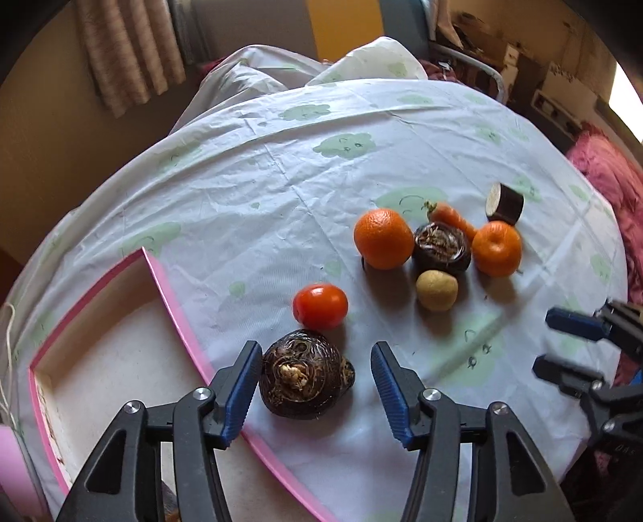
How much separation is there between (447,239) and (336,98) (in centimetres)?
27.0

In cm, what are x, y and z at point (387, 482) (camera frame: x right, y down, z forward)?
(3.9, 11.1, 9.8)

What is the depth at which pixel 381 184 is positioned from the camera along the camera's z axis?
0.643ft

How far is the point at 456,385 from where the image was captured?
0.12 meters

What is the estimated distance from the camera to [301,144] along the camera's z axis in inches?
8.83

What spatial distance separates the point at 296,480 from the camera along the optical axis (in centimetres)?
10.1

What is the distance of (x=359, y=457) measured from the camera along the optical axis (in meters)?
0.11

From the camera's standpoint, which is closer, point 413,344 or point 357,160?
point 413,344

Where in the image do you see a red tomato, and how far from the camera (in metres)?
(320, 306), 0.127 metres

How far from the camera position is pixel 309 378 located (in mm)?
107

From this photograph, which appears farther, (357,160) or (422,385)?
(357,160)

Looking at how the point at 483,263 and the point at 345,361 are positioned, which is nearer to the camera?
the point at 345,361

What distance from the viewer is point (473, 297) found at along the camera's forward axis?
5.76 inches

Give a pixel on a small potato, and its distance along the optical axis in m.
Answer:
(437, 289), 0.129 m

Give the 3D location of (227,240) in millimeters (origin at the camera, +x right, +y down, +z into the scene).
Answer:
(-67, -30, 175)

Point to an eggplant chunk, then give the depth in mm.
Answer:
[505,204], 153 mm

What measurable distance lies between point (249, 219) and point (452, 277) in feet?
0.49

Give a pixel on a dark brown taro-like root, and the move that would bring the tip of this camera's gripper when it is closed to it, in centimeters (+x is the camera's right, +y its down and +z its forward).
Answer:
(305,379), offset (-0.5, 1.0, -2.4)

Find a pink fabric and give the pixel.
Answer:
[610,180]

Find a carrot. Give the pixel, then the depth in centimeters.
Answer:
(449, 216), 15.8 centimeters

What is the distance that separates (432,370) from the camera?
0.418ft

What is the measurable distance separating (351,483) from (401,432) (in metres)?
0.07

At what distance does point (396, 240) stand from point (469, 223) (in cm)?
9.4
